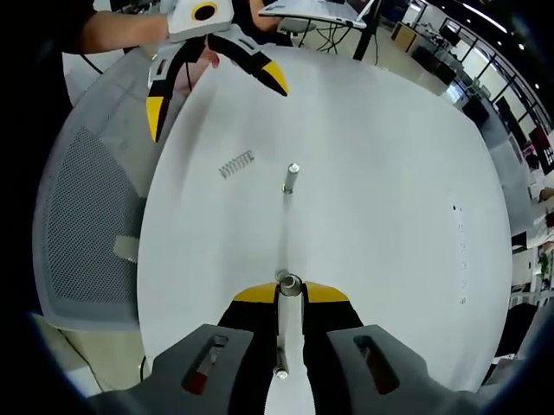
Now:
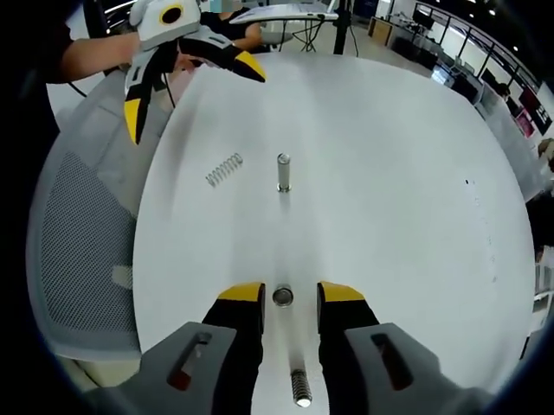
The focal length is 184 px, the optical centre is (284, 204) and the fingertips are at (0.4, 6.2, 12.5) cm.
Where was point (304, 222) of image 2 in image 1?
[302, 224]
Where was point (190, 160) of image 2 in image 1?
[203, 148]
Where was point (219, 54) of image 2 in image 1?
[246, 59]
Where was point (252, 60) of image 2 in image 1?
[277, 72]
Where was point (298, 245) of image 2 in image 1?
[294, 244]
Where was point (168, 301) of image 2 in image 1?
[172, 281]
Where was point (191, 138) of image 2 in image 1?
[205, 125]
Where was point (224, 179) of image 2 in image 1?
[235, 173]
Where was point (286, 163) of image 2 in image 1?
[295, 173]
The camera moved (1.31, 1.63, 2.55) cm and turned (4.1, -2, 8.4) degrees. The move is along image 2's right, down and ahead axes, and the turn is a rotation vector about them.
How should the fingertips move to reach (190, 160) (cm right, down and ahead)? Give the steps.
In image 1: (203, 148)
Lens distortion: too large to triangulate
Estimated depth ≈ 23.8 cm
Right of the camera ≈ -13.8 cm
Down from the camera ≈ -6.5 cm
Offset = (right, down, depth) − fingertips = (-13.8, -6.5, 23.8) − (0.4, 6.2, 12.5) = (-14.2, -12.7, 11.3) cm
Would closing now pinch that exact spot? no
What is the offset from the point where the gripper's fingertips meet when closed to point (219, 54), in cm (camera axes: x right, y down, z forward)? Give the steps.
In image 1: (246, 59)
Lens distortion: too large to triangulate
Estimated depth ≈ 14.7 cm
Right of the camera ≈ -7.4 cm
Down from the camera ≈ -17.1 cm
Offset = (right, down, depth) − fingertips = (-7.4, -17.1, 14.7) − (0.4, 6.2, 12.5) = (-7.8, -23.3, 2.2) cm
Would closing now pinch that exact spot? no
